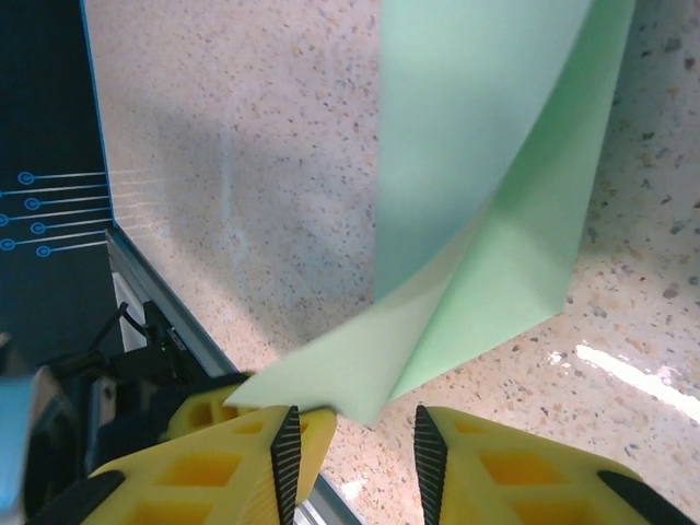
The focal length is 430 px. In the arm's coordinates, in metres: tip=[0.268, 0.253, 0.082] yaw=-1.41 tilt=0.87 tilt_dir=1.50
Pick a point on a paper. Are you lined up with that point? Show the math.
Paper: pixel (481, 186)
Spot straight below the gripper: (531, 329)
Offset right in the picture: about -0.022 m
Offset up in the picture: about 0.045 m
Picture right, in the arm's axes = (cos(yaw), sin(yaw)) = (cos(-1.41), sin(-1.41)) = (0.160, -0.987)
Picture up, in the arm's axes = (-sin(yaw), cos(yaw)) = (0.987, 0.160)
Move = offset right * picture right + offset up * picture up = -0.022 * (0.160, -0.987) + 0.045 * (0.987, 0.160) = (0.041, 0.029) m
Target = tip + move = (0.268, 0.253) + (0.041, 0.029) = (0.309, 0.282) m
Length of the move = sqrt(0.041^2 + 0.029^2) = 0.050 m
Lined up (within 0.02 m)? 0.050 >= 0.02, so no
